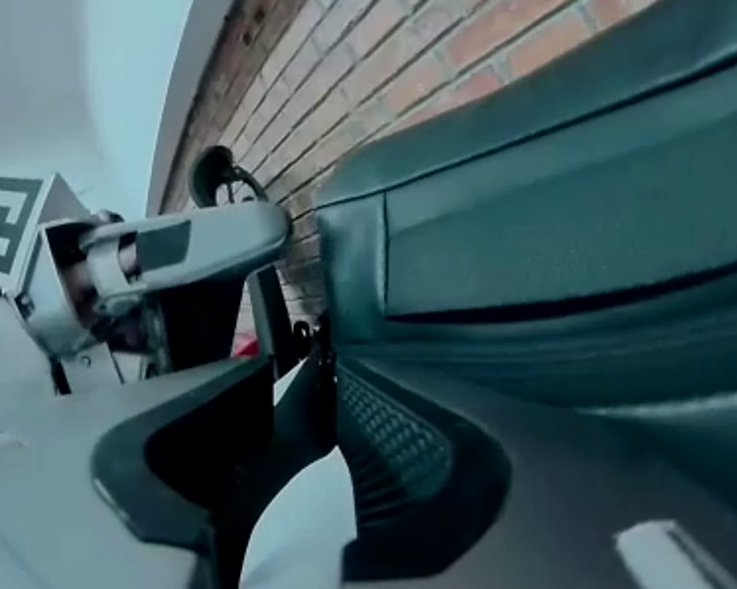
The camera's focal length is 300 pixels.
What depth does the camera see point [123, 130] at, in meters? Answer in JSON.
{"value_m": 0.967}
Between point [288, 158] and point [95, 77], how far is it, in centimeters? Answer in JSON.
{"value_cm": 147.9}
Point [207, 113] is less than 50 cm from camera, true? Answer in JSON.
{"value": false}
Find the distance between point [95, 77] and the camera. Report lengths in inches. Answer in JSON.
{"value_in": 34.2}
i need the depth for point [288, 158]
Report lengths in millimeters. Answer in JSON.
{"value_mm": 621}
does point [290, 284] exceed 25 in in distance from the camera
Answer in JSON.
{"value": true}
